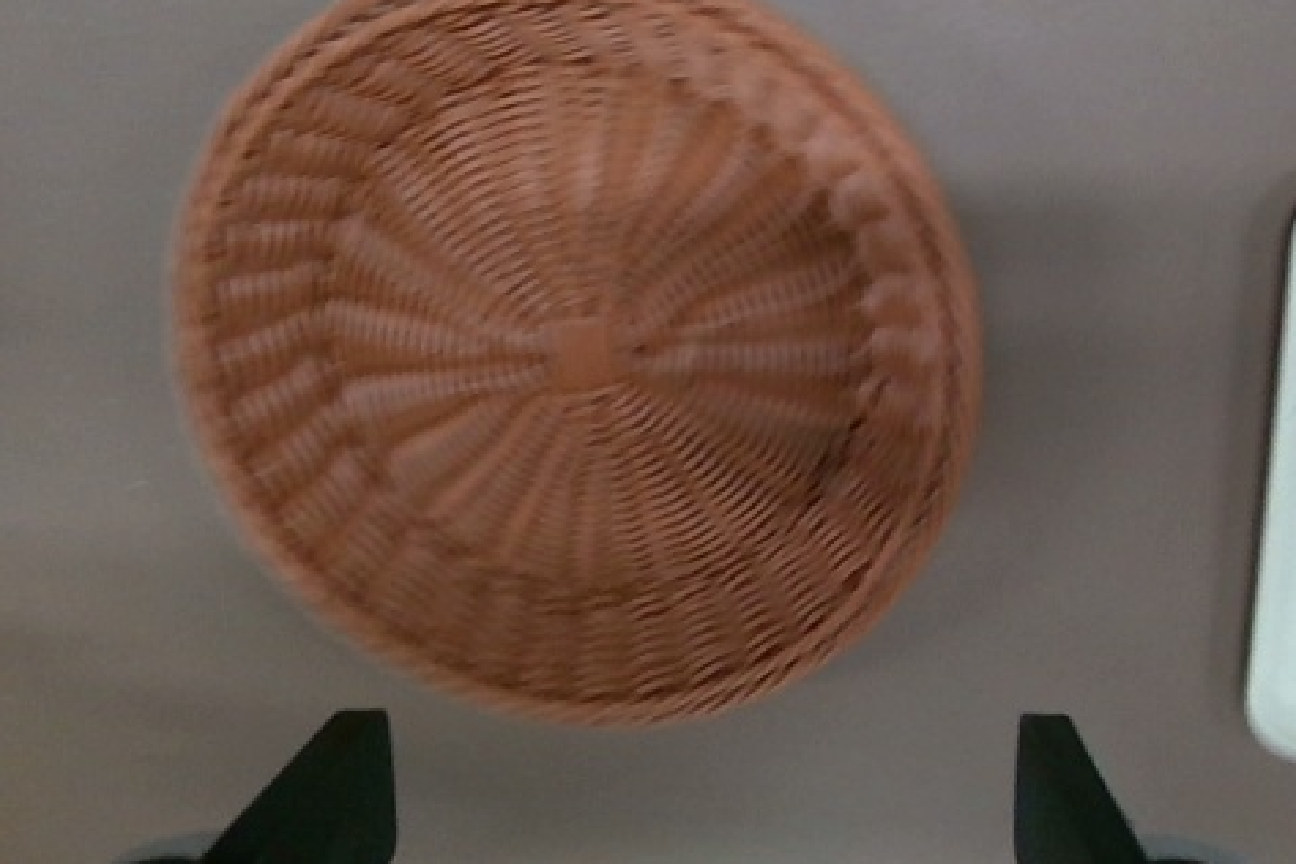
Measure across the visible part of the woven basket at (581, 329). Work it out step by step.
True size ≈ 28.6 cm
Edge pixels: (179, 334), (977, 334)
Apparent size = 977 - 179 = 798 px
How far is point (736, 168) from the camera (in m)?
0.40
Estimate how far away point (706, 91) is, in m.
0.39
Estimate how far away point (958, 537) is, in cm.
45.4
